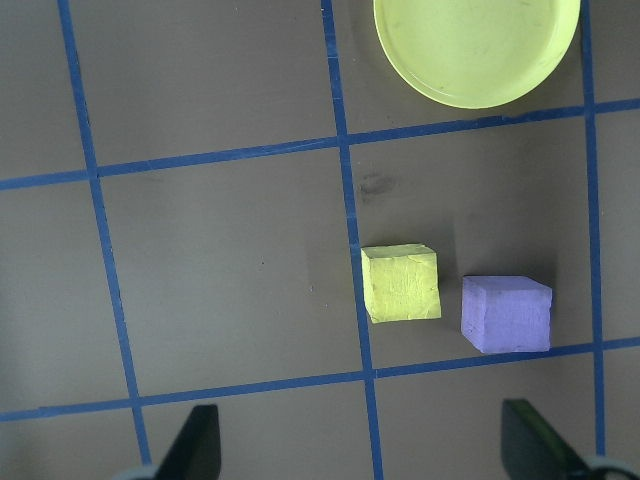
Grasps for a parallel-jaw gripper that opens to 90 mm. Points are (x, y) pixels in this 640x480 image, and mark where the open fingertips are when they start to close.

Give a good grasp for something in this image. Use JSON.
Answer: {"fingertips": [[496, 354], [505, 265]]}

